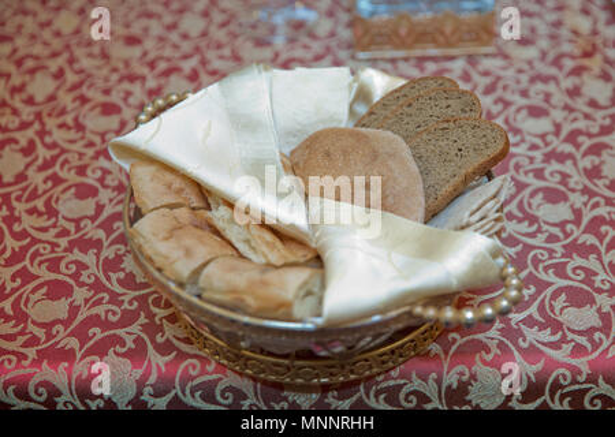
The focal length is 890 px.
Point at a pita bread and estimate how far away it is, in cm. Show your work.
Location: (364, 164)
Edges: (297, 146), (422, 190)
Span in the image = √((422 - 297)² + (190 - 146)²) = 133 px
Actual span ≈ 9.5 cm
Depth = focal length · actual span / span in the image = 890 · 9.5 / 133 = 63.6 cm
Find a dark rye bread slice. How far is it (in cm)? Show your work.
Location: (401, 97)
Edges: (354, 123), (448, 78)
Span in the image = √((448 - 354)² + (123 - 78)²) = 104 px
Actual span ≈ 8.2 cm
Depth = focal length · actual span / span in the image = 890 · 8.2 / 104 = 70.2 cm
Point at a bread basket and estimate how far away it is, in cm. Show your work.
Location: (309, 339)
Edges: (137, 265), (506, 312)
Span in the image = √((506 - 137)² + (312 - 265)²) = 372 px
Actual span ≈ 23.9 cm
Depth = focal length · actual span / span in the image = 890 · 23.9 / 372 = 57.2 cm
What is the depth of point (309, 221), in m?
0.602
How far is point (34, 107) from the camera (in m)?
0.810
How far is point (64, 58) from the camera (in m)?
0.868
